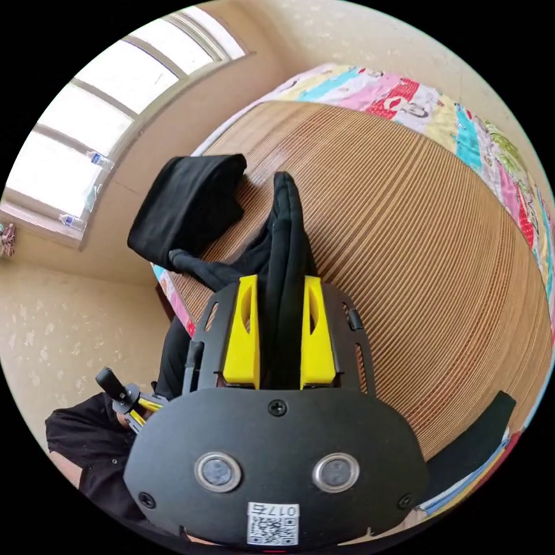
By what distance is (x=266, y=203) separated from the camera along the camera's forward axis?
0.706 feet

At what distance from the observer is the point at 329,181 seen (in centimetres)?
19.1

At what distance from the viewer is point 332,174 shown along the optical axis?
19.0 cm

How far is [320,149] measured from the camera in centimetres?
19.8

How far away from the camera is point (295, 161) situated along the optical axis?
20.7cm

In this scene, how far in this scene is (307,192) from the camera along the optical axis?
0.642 ft

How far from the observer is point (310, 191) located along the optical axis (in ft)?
0.638

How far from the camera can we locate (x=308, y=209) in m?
0.196

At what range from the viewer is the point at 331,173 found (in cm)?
19.1
